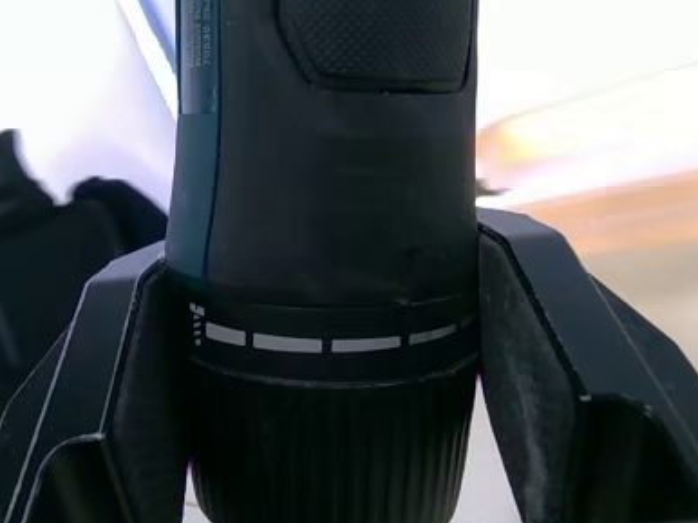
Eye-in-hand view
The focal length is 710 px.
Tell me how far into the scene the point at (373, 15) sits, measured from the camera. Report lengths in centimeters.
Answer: 7 cm
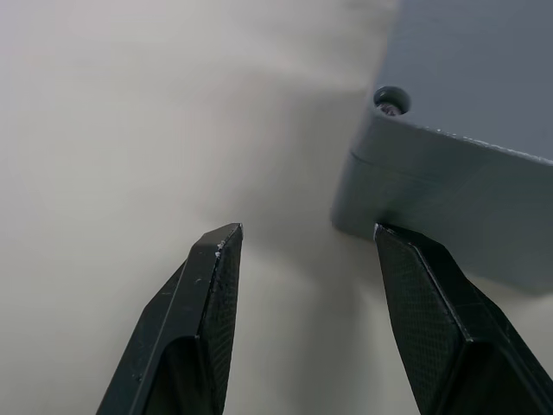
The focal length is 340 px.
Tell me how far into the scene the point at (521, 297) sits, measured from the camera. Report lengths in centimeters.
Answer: 11 cm
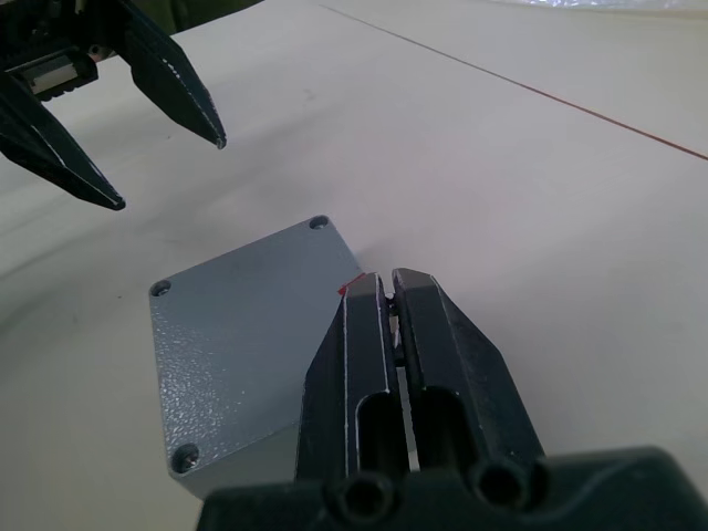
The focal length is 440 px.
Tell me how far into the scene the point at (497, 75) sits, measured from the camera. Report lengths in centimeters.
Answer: 34 cm
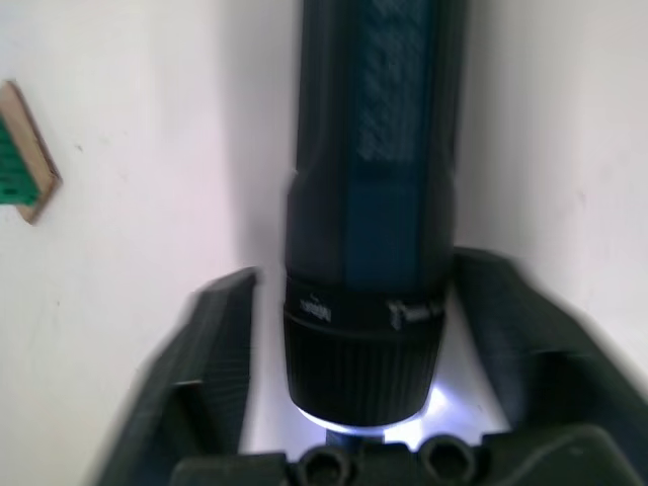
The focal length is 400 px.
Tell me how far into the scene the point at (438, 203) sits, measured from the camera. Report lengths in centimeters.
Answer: 8 cm
